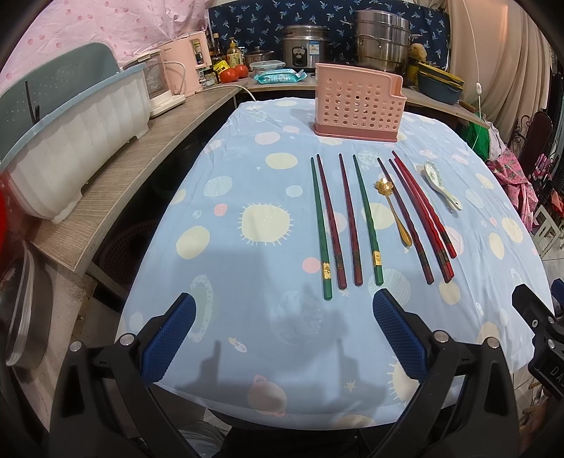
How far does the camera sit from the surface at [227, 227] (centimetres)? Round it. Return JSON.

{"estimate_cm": 26}

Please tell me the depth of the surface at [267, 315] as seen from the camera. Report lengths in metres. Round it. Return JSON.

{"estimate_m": 0.19}

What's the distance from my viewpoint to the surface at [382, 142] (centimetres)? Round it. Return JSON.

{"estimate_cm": 39}

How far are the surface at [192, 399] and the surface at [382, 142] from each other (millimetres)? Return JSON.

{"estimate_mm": 507}

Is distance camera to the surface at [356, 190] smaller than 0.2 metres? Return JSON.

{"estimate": false}

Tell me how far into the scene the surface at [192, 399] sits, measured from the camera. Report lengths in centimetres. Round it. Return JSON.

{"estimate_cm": 14}

